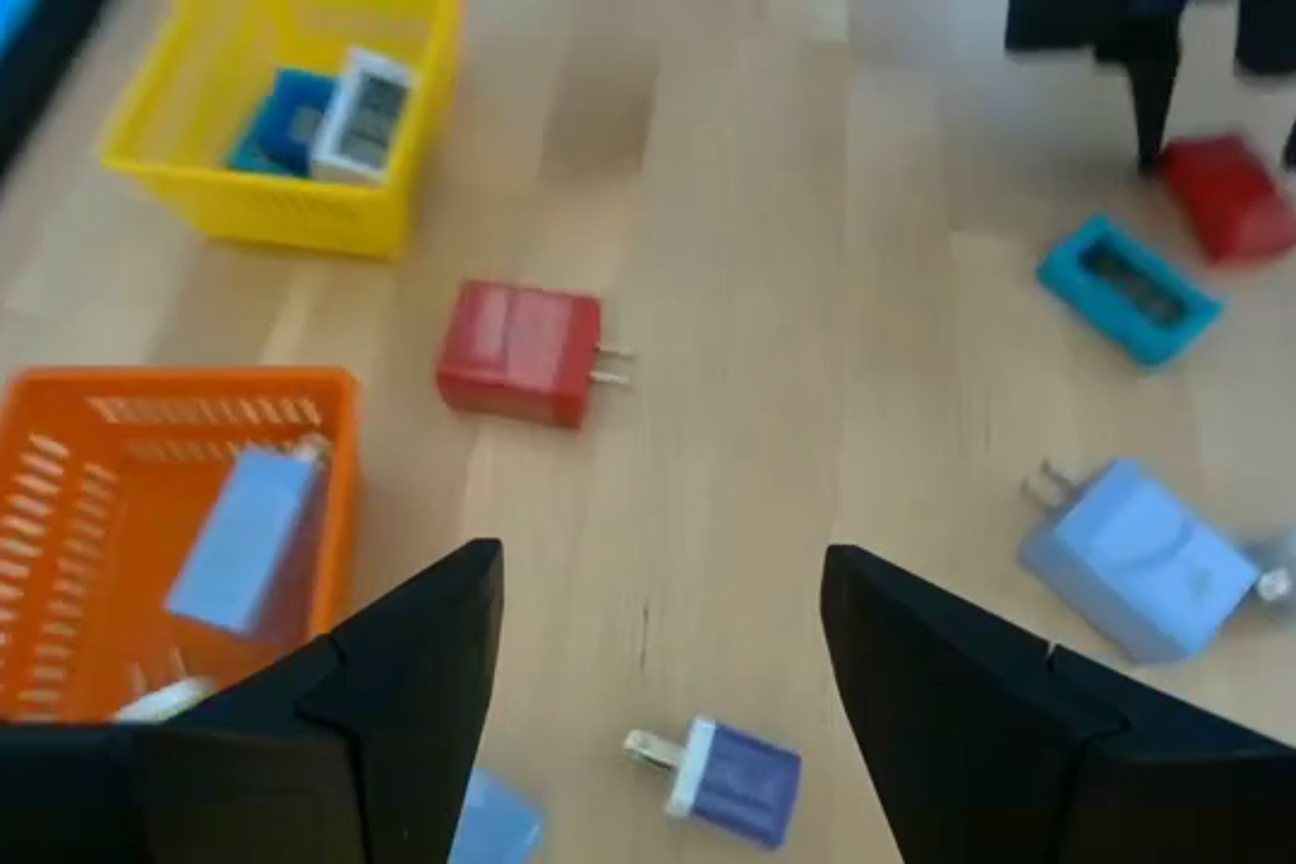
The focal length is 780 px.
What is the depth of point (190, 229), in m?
0.34
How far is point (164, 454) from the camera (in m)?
0.28
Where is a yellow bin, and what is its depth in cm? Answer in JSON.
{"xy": [231, 39], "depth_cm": 35.3}
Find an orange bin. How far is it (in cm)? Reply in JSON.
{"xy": [49, 639], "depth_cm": 25.1}
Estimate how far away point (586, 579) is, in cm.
28.0
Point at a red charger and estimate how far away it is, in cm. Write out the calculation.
Location: (519, 373)
Endpoints: (444, 340), (593, 364)
Apparent size = sqrt((593 - 444)^2 + (364 - 340)^2) = 151 px
True size ≈ 5.7 cm
Depth = focal length * true size / apparent size = 780 * 5.7 / 151 = 29.4 cm
